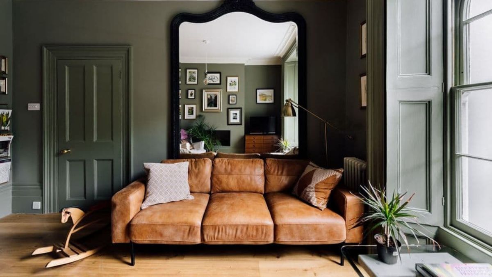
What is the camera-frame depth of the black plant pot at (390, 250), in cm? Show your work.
Edges: (385, 235), (385, 263)
True span across the line of sight ≈ 15.9 cm
Apparent span = 263 - 235 = 28 px
Focal length ≈ 260 px
Depth = focal length * true span / apparent span = 260 * 15.9 / 28 = 147.6 cm
